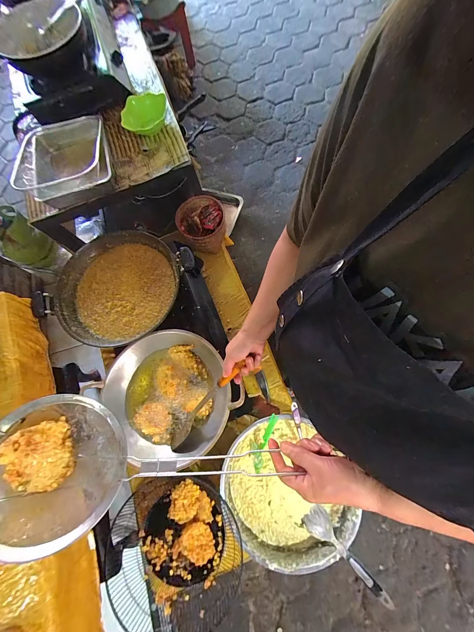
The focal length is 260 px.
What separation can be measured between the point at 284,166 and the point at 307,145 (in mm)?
196

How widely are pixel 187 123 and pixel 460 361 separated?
1.845 m

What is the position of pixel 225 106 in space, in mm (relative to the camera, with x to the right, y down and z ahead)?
(-77, -1419, 1749)

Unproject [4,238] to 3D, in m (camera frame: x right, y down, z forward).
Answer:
(-1.121, -0.374, 1.245)

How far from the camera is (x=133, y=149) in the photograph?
94.4cm

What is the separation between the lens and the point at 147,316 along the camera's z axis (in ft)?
2.748

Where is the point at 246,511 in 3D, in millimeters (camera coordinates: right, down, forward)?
(29, 580, 767)

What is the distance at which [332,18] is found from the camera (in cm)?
186.2

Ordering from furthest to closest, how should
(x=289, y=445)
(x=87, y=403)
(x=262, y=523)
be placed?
(x=262, y=523)
(x=87, y=403)
(x=289, y=445)

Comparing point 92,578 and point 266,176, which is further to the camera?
point 266,176

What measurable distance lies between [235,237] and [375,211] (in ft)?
4.347

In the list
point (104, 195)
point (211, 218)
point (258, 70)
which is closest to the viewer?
point (104, 195)

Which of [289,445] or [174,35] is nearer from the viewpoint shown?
[289,445]

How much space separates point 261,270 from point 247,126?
40.05 inches

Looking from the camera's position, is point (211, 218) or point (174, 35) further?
point (174, 35)

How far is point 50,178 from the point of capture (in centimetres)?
90.7

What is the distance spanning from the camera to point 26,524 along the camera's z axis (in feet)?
1.229

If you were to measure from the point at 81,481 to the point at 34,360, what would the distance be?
1.467 ft

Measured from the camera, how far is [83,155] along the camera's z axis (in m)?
1.054

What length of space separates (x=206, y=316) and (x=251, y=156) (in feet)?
4.032

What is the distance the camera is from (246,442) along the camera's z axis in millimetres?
822

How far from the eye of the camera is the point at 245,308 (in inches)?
40.01

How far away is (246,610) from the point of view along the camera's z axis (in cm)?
101.3
